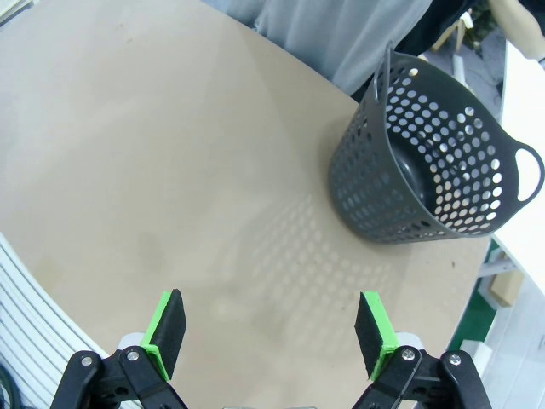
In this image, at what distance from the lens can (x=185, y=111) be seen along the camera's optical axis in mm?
467

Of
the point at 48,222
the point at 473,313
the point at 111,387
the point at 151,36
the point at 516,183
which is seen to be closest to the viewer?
the point at 111,387

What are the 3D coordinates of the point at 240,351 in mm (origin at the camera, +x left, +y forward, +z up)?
(44, 391, -193)

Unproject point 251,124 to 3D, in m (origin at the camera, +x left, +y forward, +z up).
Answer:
(0.034, 0.485, 0.139)

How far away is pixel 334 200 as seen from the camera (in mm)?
465

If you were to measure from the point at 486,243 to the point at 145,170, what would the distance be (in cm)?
66.3

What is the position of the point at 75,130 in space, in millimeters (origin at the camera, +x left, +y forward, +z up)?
(321, 417, 130)

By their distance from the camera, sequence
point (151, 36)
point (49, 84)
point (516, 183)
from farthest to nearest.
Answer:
point (151, 36) > point (49, 84) > point (516, 183)

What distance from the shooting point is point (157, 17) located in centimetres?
51.2

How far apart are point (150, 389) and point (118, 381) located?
0.016m

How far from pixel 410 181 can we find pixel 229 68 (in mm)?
379

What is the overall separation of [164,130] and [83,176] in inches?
5.80

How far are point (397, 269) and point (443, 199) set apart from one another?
14.2 cm

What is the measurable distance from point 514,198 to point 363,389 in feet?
1.178

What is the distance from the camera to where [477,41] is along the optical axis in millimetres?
2065

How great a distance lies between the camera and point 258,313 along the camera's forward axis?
0.410 m

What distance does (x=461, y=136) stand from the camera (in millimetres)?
395

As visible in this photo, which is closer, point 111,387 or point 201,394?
point 111,387

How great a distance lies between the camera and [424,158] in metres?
0.478

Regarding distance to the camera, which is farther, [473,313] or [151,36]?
[473,313]

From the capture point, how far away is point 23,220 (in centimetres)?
36.2

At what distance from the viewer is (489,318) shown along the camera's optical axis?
1335 mm

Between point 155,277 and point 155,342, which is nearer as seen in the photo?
point 155,342
